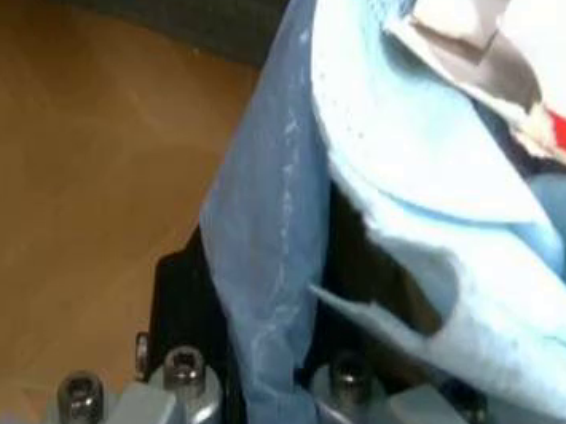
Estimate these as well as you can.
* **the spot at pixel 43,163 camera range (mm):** 901
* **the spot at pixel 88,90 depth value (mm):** 990
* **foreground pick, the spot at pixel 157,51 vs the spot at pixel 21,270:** spot at pixel 21,270
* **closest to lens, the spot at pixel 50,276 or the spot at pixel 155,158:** spot at pixel 50,276
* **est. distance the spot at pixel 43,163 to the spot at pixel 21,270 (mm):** 162
